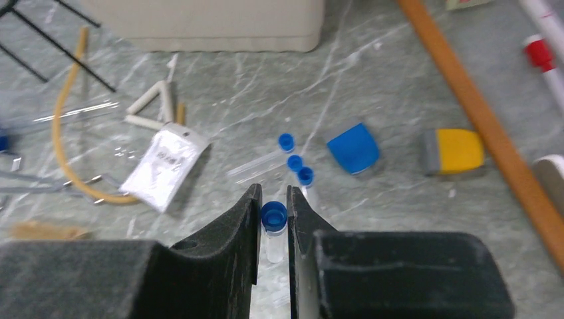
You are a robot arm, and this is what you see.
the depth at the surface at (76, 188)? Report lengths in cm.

34.7 cm from the camera.

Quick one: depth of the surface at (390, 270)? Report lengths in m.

The surface at (390, 270) sits about 0.032 m away.

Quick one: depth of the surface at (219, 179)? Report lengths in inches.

Maybe 12.8 in.

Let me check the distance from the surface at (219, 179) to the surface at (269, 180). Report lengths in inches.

approx 2.3 in

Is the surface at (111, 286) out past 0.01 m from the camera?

Yes

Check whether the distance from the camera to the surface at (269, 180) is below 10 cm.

No

